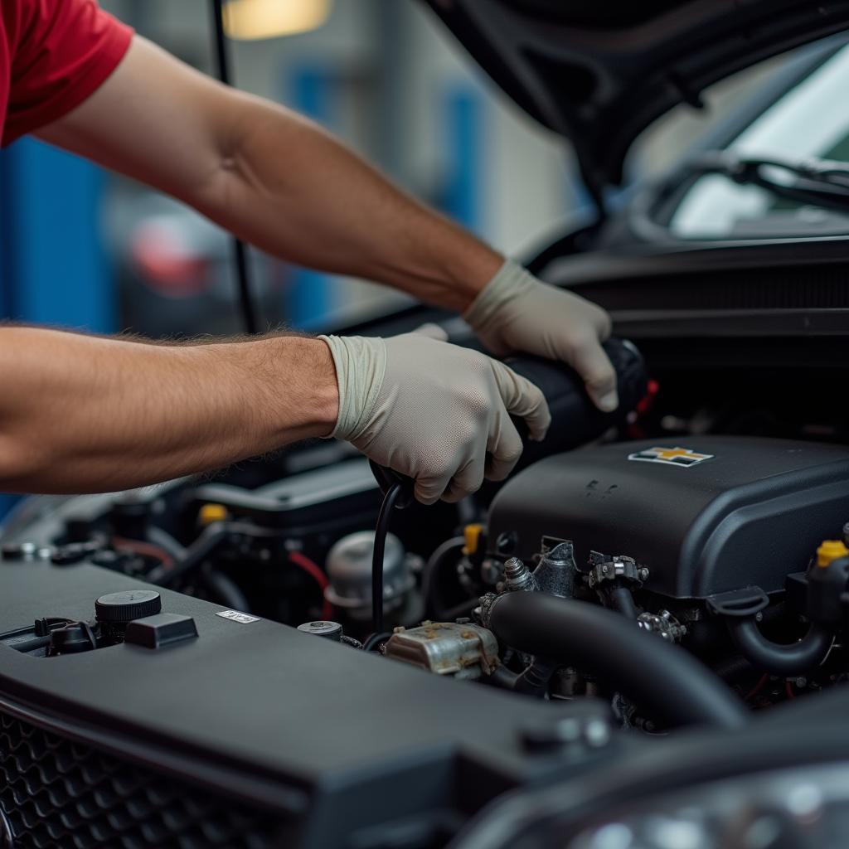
(1) How far are the surface at [220, 573] and the coolant hose at [618, 658] from each other? Round it. Answer in a sentence.
Solution: It comes to 0.7 meters.
(2) What's the length of the vector from the surface at [366, 350] to the surface at [712, 468]? Round it. Tell me briefly.
Solution: Looks like 0.3 meters.
(3) What's the range from the camera to the white latex glove at [433, 411]? Round it. Tell me briefly.
Solution: Somewhere near 1.5 meters.
